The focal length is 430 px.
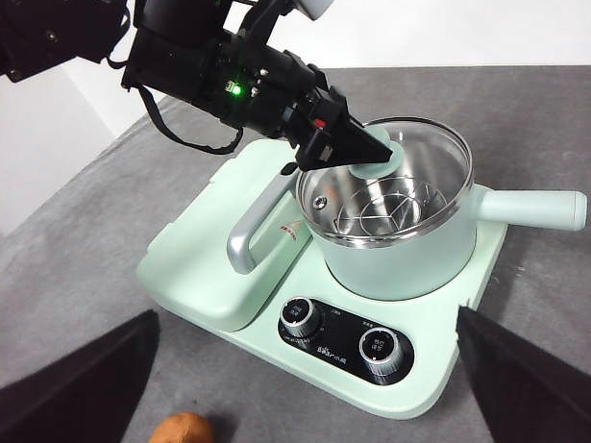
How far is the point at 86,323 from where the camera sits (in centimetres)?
59.2

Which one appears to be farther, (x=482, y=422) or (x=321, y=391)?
(x=321, y=391)

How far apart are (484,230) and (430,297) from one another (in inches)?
3.54

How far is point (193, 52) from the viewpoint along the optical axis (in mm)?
288

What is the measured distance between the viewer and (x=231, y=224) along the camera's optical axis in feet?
1.62

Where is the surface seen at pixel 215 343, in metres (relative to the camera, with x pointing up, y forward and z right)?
(-0.139, 0.499, -0.091)

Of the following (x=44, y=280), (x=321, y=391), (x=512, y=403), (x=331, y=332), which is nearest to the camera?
(x=512, y=403)

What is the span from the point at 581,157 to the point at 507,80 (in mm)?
201

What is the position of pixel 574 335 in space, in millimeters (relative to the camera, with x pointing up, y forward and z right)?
(-101, 376, 245)

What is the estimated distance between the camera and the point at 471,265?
394 millimetres

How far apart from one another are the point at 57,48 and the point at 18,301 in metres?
0.54

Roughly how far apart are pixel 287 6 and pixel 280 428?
35.9 cm

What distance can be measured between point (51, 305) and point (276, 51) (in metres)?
0.54

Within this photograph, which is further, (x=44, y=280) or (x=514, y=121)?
(x=44, y=280)

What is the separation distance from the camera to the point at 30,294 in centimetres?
67.9

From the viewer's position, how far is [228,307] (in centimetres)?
41.7

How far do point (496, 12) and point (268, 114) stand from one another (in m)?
0.51

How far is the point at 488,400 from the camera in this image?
103 millimetres

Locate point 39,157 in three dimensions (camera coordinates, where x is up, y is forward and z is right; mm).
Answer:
(204, 1400, -808)

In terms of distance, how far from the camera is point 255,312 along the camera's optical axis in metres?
0.43

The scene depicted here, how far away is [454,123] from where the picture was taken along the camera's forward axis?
0.62 meters

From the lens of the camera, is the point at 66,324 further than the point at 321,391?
Yes

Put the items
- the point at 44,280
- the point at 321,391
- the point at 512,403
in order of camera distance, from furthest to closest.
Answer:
the point at 44,280
the point at 321,391
the point at 512,403
